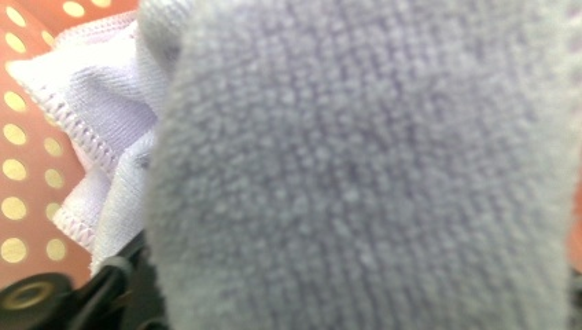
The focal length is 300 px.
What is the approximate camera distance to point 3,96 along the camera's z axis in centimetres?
12.0

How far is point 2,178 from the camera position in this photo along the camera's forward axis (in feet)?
0.365

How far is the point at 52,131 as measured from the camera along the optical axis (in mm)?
135

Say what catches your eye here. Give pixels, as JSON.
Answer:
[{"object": "fuzzy lavender cloth", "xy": [364, 171]}, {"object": "stitched hem", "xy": [80, 134]}]

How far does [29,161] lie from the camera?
12.2cm

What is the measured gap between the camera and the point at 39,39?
14.3cm

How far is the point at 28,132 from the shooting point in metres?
0.124
